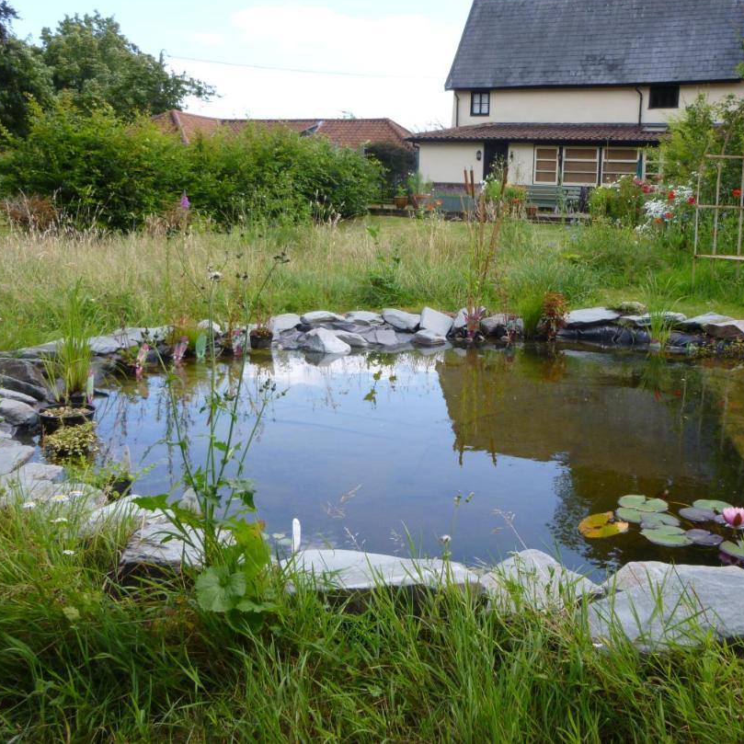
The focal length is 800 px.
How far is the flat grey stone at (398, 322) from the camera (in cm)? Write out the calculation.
Edges: (381, 313), (420, 323)
Physical size ≈ 34.0 cm
Size in pixels = √((420 − 381)² + (323 − 313)²) = 40 px
Depth = focal length × physical size ÷ size in pixels = 800 × 34.0 ÷ 40 = 680.0 cm
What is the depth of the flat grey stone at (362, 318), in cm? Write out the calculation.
Edges: (345, 317), (381, 317)
Physical size ≈ 30.7 cm
Size in pixels = 381 − 345 = 36 px
Depth = focal length × physical size ÷ size in pixels = 800 × 30.7 ÷ 36 = 682.2 cm
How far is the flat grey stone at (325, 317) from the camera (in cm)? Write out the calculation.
Edges: (300, 319), (343, 315)
Physical size ≈ 35.9 cm
Size in pixels = √((343 − 300)² + (319 − 315)²) = 43 px
Depth = focal length × physical size ÷ size in pixels = 800 × 35.9 ÷ 43 = 667.9 cm
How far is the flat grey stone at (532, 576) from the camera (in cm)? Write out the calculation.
Edges: (481, 585), (598, 586)
Physical size ≈ 27.9 cm
Size in pixels = √((598 − 481)² + (586 − 585)²) = 117 px
Depth = focal length × physical size ÷ size in pixels = 800 × 27.9 ÷ 117 = 190.8 cm
